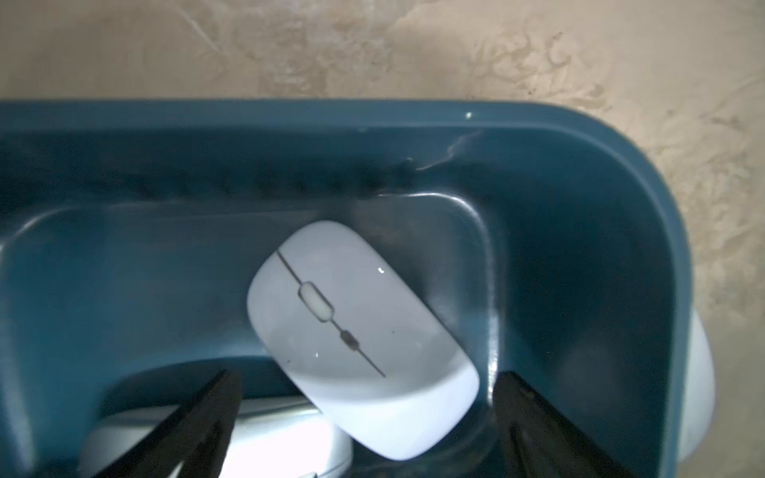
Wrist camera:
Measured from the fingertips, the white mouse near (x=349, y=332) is 0.018 meters away.
